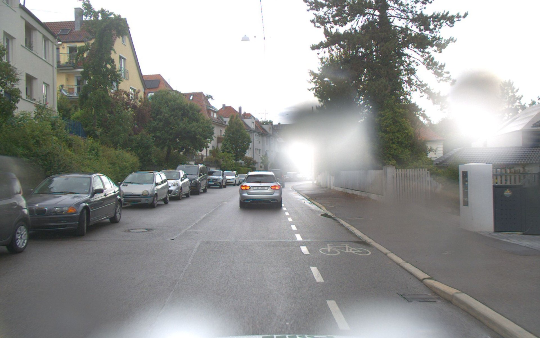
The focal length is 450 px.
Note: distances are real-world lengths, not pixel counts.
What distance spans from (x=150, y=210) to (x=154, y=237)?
25.5ft

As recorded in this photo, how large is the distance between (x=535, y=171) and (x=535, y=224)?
1357mm

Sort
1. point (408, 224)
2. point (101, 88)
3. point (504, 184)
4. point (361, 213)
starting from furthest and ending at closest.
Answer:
point (101, 88)
point (361, 213)
point (408, 224)
point (504, 184)

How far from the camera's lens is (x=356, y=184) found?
81.2 ft

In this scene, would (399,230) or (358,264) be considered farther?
(399,230)

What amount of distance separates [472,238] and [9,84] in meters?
13.5

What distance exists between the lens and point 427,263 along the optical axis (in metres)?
7.45

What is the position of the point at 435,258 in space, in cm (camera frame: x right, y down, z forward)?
(276, 150, 778)

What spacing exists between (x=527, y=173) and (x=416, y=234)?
3225mm

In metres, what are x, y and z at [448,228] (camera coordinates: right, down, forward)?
(4.31, 1.46, 11.27)

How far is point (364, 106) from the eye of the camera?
2574 centimetres

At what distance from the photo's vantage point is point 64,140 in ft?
72.1

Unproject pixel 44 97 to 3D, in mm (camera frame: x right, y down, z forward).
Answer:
(-15065, -4290, 29771)

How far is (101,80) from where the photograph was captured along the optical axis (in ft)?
101

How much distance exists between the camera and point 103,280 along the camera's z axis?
6463mm

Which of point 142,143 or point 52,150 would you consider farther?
point 142,143

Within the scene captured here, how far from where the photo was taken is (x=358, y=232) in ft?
37.7

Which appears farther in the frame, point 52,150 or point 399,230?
point 52,150

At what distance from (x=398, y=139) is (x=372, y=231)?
37.1 feet

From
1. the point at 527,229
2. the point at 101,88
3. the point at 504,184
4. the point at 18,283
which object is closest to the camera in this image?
the point at 18,283

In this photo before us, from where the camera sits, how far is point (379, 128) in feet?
72.6

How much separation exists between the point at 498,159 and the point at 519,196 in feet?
85.0

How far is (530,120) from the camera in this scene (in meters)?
42.6
